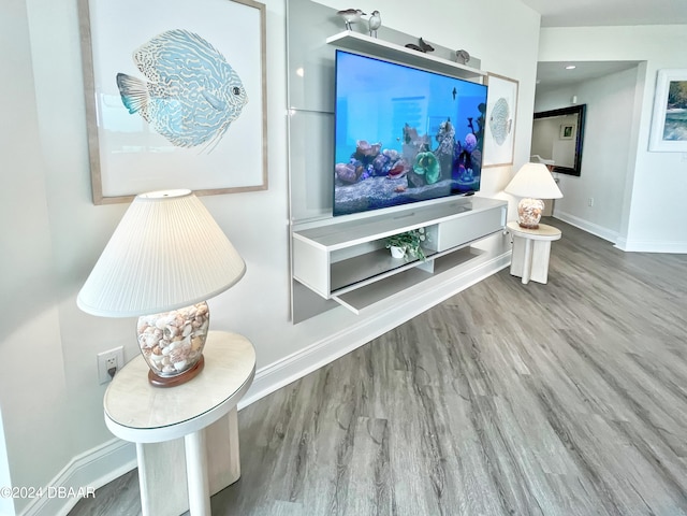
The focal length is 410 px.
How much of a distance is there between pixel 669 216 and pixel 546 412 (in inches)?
168

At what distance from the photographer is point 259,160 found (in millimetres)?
1856

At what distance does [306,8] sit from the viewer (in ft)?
6.36

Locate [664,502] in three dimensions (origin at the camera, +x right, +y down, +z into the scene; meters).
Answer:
(1.19, 0.90, 1.52)

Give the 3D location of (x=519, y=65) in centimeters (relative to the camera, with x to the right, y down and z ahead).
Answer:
(159, -175, 374)

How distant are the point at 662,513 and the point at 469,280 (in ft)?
7.91

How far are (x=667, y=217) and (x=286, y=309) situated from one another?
5.05 meters

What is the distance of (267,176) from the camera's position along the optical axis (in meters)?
1.91

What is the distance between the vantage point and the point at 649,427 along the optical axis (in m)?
1.92

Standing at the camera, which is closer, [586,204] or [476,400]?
[476,400]

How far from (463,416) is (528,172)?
2480mm

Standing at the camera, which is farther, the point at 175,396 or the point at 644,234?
the point at 644,234

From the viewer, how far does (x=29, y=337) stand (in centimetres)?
128

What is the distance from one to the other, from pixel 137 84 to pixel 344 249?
1.33 metres

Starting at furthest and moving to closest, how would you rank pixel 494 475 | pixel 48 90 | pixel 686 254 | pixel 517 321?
pixel 686 254, pixel 517 321, pixel 494 475, pixel 48 90

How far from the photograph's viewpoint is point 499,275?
13.3 feet

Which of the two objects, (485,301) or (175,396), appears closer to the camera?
(175,396)

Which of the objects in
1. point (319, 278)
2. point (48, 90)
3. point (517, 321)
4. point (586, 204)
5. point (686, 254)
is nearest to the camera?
point (48, 90)

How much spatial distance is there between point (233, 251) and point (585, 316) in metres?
2.87

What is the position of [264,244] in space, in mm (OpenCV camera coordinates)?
(-381, -65, 1988)

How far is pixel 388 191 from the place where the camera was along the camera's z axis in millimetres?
2434

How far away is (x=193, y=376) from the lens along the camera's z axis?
1353 mm

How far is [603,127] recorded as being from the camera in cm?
555
